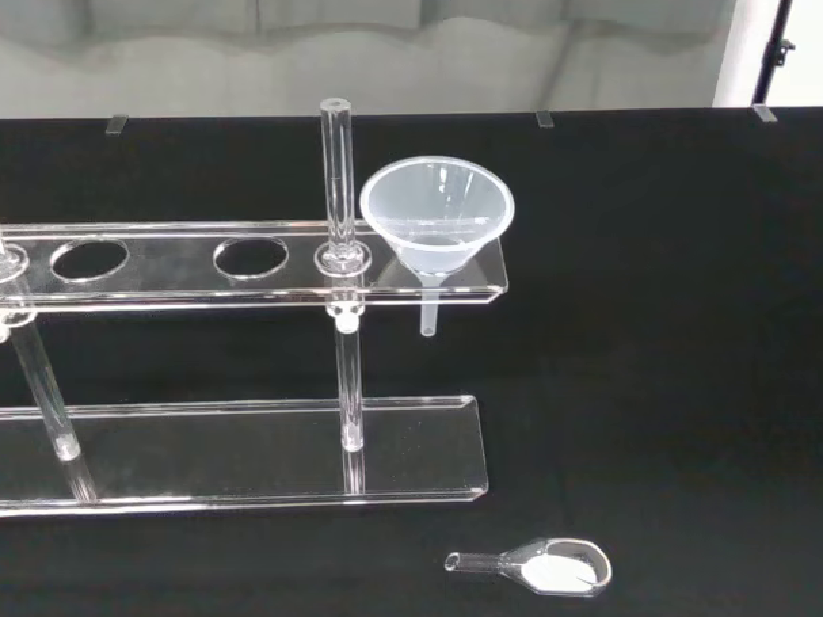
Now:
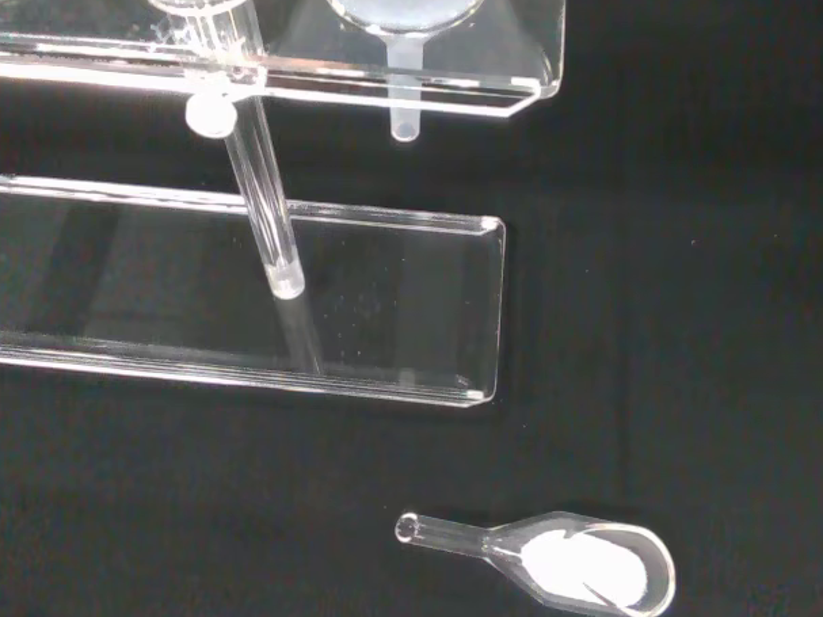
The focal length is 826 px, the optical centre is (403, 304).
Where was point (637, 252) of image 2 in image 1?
[555, 406]
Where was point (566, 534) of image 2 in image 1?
[544, 553]
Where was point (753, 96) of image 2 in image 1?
[604, 319]
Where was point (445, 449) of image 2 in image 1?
[464, 522]
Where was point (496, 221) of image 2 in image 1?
[471, 397]
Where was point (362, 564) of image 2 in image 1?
[427, 590]
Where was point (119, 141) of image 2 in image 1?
[231, 379]
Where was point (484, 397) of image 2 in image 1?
[482, 491]
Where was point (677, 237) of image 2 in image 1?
[576, 396]
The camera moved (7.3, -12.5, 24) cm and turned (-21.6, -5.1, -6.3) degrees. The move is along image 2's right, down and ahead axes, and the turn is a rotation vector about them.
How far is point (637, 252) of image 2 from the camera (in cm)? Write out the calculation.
Same point in image 1: (555, 406)
Lens distortion: small
With the camera's turn undone = (555, 406) rotated by (21.6, 5.1, 6.3) degrees = (642, 110)
Shift in y = 110 - 252 = -142 px
Pixels from centre = 110 - 304 = -194 px
Depth = (focal length × move down - pixels from centre × move ahead) / shift = (826 × (-12.5) - (-194) × 24) / (-142) = (-10325 - (-4656)) / (-142) = -5669 / (-142) = 39.9 cm
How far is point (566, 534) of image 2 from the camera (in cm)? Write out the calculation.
Same point in image 1: (544, 553)
Lens distortion: small
With the camera's turn undone = (544, 553) rotated by (21.6, 5.1, 6.3) degrees = (603, 254)
Shift in y = 254 - 534 = -280 px
Pixels from centre = 254 - 304 = -50 px
Depth = (focal length × move down - pixels from centre × move ahead) / shift = (826 × (-12.5) - (-50) × 24) / (-280) = (-10325 - (-1200)) / (-280) = -9125 / (-280) = 32.6 cm
